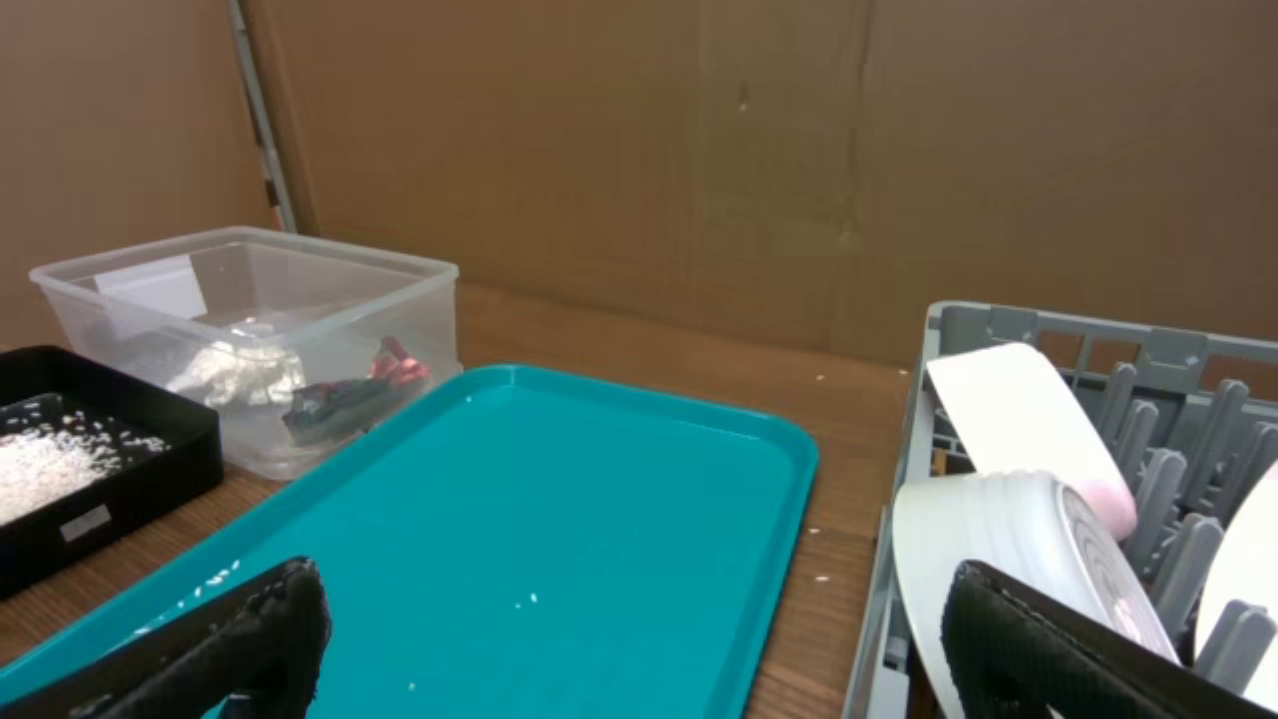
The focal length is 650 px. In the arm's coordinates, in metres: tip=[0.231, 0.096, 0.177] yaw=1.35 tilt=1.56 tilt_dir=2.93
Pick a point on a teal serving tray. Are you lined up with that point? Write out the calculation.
Teal serving tray: pixel (548, 530)
Spot straight below the gripper: below the image
Gap right in the image: about -0.052 m
Gap up in the image: about 0.235 m
Image right, in the arm's axes = (cos(yaw), sin(yaw)) = (cos(1.35), sin(1.35)) = (0.219, 0.976)
Image up, in the arm's axes = (-sin(yaw), cos(yaw)) = (-0.976, 0.219)
Move = gap right * image right + gap up * image up = -0.052 * (0.219, 0.976) + 0.235 * (-0.976, 0.219) = (-0.241, 0.001) m
New position = tip + move = (0.231, 0.096) + (-0.241, 0.001) = (-0.010, 0.097) m
Length of the move = sqrt((-0.241)^2 + 0.001^2) = 0.241 m
Lined up (within 0.02 m)? 0.241 >= 0.02, so no
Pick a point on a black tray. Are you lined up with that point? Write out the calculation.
Black tray: pixel (100, 512)
Spot straight below the gripper: below the image
Gap right in the image: about -0.309 m
Gap up in the image: about 0.224 m
Image right, in the arm's axes = (cos(yaw), sin(yaw)) = (cos(1.35), sin(1.35)) = (0.219, 0.976)
Image up, in the arm's axes = (-sin(yaw), cos(yaw)) = (-0.976, 0.219)
Move = gap right * image right + gap up * image up = -0.309 * (0.219, 0.976) + 0.224 * (-0.976, 0.219) = (-0.286, -0.253) m
New position = tip + move = (0.231, 0.096) + (-0.286, -0.253) = (-0.055, -0.157) m
Length of the move = sqrt((-0.286)^2 + (-0.253)^2) = 0.382 m
Lined up (within 0.02 m)? 0.382 >= 0.02, so no
